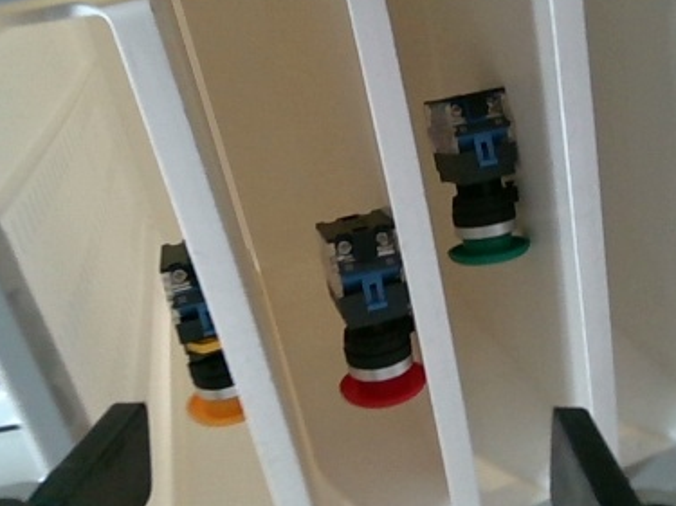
Which vertical direction in image space decreases the gripper's distance from the green-capped button at (484, 197)?
up
Compared to the red-capped button at (374, 323), does the green-capped button at (484, 197) lie to the left or the right in this wrist-camera image?
right
With respect to the image's vertical axis, is the red-capped button at (374, 323) displaced down or up from the green-capped button at (484, 197)?
down
